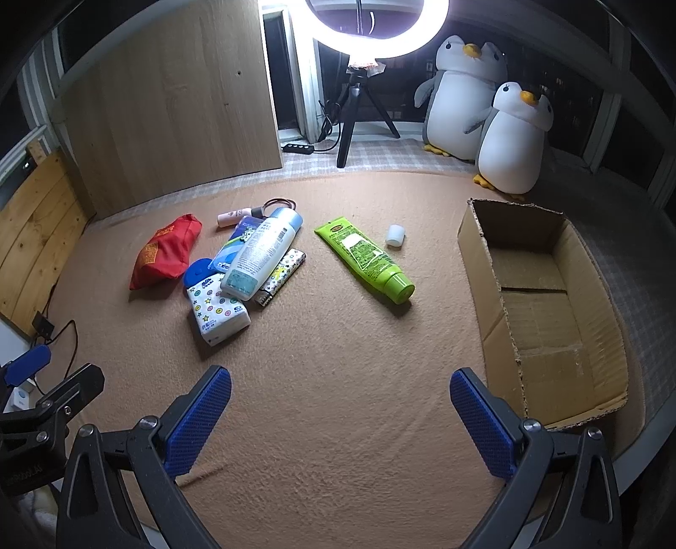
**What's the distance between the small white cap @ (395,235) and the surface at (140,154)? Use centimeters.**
approximately 55.6 centimetres

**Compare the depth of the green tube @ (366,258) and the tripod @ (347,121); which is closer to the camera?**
the green tube

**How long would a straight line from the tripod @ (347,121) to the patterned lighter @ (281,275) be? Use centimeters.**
approximately 31.3 centimetres

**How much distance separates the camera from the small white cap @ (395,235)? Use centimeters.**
approximately 31.3 centimetres

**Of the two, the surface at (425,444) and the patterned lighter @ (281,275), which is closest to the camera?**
the surface at (425,444)

